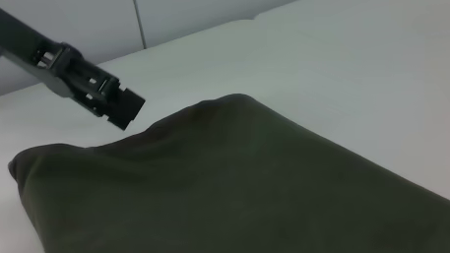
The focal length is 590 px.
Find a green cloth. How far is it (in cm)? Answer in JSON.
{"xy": [225, 193], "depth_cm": 43.6}
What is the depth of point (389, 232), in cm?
36.5
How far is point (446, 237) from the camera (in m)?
0.351
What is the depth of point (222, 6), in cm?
89.3
